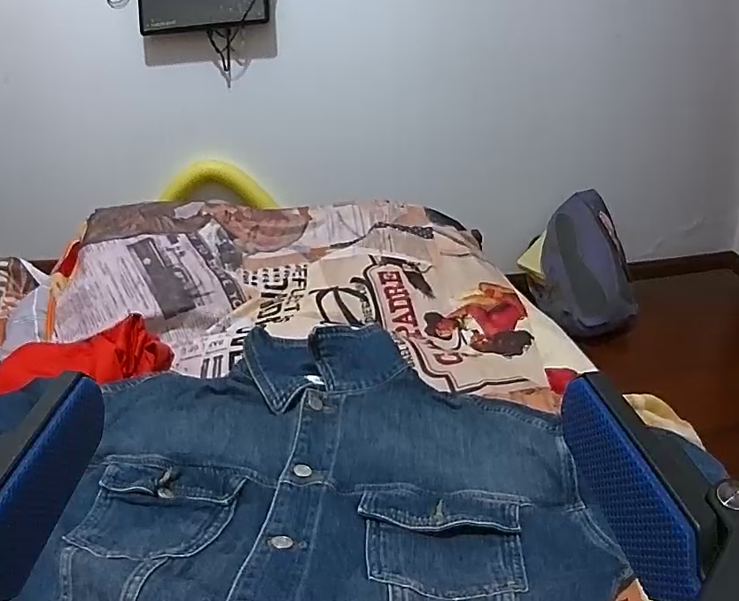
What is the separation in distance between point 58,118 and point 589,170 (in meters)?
1.870

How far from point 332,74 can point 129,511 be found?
4.856 feet

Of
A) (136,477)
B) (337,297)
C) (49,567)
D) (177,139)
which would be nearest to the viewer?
(49,567)

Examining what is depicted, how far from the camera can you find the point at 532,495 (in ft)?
1.491

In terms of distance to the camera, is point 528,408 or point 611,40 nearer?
point 528,408

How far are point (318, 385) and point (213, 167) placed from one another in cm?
126.2

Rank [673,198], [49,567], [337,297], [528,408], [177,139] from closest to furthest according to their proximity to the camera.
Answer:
1. [49,567]
2. [528,408]
3. [337,297]
4. [177,139]
5. [673,198]

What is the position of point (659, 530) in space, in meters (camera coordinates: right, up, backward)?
(0.048, -0.039, -0.075)

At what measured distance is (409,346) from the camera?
69.1 cm

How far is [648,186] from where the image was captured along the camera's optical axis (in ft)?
6.218

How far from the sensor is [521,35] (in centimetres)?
159.1

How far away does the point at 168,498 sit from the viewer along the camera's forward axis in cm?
41.6

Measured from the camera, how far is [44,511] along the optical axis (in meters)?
0.080

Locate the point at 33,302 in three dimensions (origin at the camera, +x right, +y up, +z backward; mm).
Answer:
(-547, -18, -774)

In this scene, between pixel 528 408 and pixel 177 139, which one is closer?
pixel 528 408

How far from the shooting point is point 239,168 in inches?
66.48

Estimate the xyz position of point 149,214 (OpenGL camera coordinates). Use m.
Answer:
(-0.401, 0.150, -0.931)

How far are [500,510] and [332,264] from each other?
53.7 cm

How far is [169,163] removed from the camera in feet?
5.415

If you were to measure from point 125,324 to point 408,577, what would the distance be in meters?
0.492

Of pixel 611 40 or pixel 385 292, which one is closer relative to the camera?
pixel 385 292

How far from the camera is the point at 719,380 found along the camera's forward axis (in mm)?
1420

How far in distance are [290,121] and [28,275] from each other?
3.049 ft
